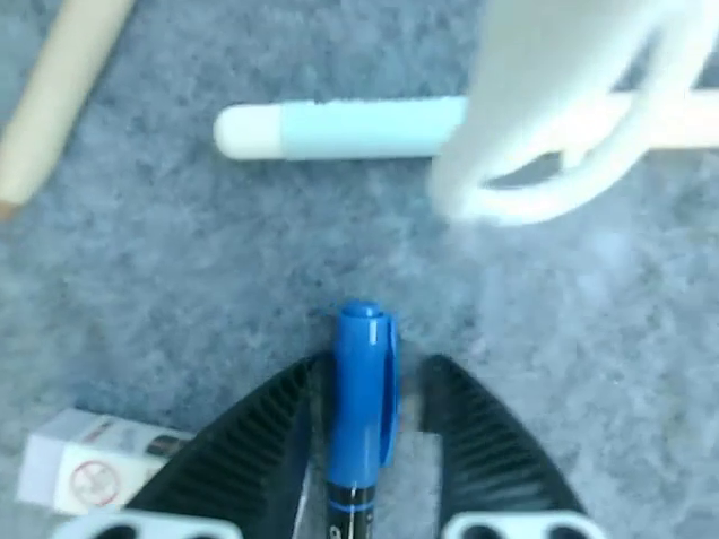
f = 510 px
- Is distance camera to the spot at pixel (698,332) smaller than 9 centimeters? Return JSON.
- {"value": false}
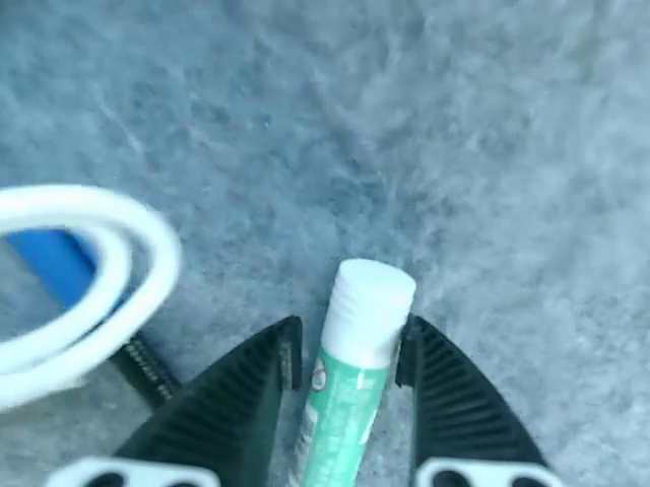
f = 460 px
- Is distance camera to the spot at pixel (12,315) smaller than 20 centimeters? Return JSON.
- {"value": true}
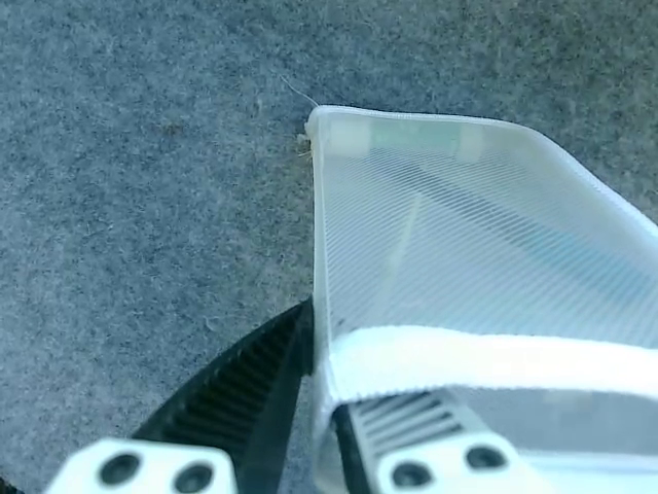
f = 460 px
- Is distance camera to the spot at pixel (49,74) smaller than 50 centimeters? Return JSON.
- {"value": true}
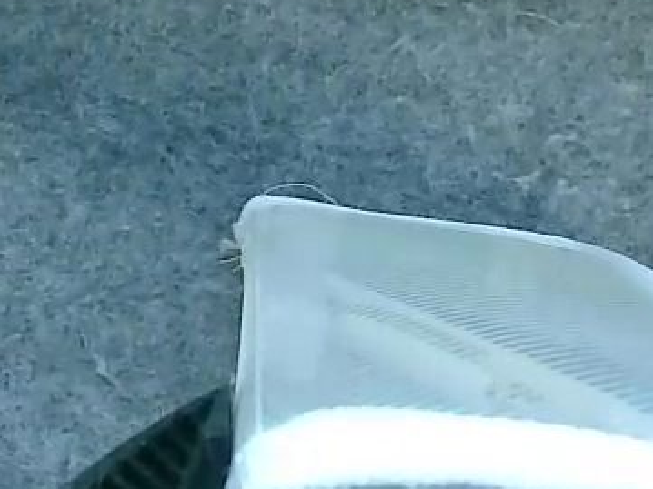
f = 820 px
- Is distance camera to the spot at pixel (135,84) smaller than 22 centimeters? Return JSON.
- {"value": false}
